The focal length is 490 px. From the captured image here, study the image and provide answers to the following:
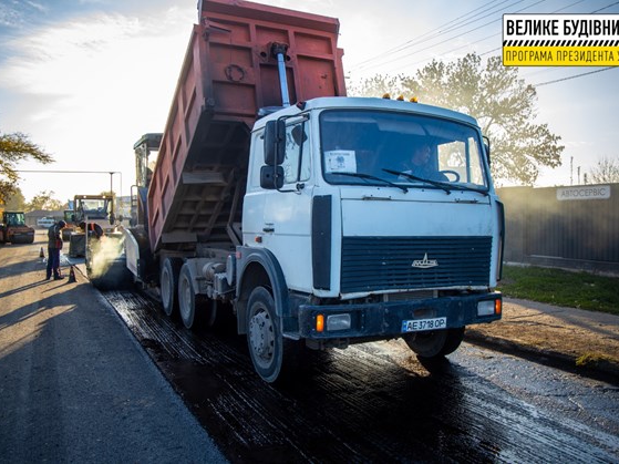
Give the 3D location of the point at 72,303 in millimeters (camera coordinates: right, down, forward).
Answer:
(-4746, 1442, 9948)

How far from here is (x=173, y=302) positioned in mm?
8293

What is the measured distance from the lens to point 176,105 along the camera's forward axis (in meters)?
7.30

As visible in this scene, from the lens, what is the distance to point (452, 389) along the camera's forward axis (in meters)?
4.86

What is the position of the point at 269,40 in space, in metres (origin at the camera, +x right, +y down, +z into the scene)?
(-0.53, -2.55, 6.54)

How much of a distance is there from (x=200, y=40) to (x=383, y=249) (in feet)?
12.0

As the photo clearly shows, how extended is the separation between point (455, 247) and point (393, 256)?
71cm

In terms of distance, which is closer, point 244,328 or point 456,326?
point 456,326

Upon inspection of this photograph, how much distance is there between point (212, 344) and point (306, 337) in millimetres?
3125

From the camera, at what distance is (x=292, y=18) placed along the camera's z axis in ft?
21.9

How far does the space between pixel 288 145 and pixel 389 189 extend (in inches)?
43.3

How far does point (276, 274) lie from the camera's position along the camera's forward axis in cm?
462

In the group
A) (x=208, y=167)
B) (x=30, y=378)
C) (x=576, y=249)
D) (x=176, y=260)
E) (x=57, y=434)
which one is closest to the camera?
(x=57, y=434)

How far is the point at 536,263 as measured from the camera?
1410 centimetres

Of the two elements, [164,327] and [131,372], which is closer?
[131,372]

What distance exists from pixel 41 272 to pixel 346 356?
13304mm

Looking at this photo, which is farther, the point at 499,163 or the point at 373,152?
the point at 499,163

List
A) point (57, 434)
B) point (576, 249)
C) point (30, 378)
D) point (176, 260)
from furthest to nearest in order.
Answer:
1. point (576, 249)
2. point (176, 260)
3. point (30, 378)
4. point (57, 434)

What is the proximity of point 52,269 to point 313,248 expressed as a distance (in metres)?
12.7

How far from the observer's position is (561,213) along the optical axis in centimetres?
1334

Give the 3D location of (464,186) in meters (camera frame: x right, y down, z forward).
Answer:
(1.51, -0.44, 4.76)

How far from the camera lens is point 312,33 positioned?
6.88 meters

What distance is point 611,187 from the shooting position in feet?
39.1
